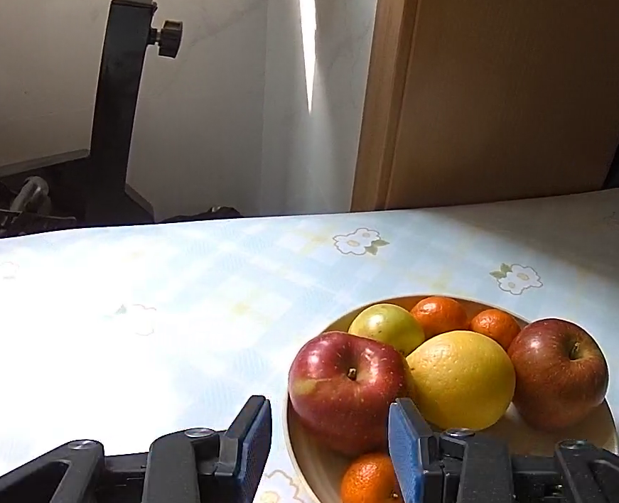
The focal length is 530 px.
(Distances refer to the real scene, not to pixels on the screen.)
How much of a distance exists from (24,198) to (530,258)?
565 millimetres

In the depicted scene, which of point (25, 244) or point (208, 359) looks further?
point (25, 244)

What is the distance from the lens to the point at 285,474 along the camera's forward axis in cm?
27.3

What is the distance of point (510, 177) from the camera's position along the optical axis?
556 millimetres

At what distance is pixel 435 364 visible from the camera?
27.4cm

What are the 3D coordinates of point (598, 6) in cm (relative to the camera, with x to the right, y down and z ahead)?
(29.3, -25.8, 44.7)

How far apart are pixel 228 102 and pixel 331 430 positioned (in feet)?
3.00

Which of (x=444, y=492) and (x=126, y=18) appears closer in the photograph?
(x=444, y=492)

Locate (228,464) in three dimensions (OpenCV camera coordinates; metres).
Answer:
(-0.017, 0.043, 0.101)

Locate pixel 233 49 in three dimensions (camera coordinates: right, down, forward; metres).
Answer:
(-0.151, -0.400, 0.993)

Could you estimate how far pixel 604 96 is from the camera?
523 mm

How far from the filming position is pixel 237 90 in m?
1.05

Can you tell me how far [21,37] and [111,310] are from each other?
0.77 meters

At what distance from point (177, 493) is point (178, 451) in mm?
17

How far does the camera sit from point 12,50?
0.85 metres

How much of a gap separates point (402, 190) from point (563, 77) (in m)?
0.21

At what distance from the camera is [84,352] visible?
0.33m

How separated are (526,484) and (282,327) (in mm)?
283

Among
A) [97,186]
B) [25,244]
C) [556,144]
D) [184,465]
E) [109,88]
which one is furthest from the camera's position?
[97,186]

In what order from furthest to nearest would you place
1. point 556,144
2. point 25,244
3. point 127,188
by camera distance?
point 127,188
point 556,144
point 25,244

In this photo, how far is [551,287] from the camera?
16.57 inches

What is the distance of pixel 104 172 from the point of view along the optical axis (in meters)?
0.76

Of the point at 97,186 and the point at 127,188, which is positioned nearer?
the point at 97,186
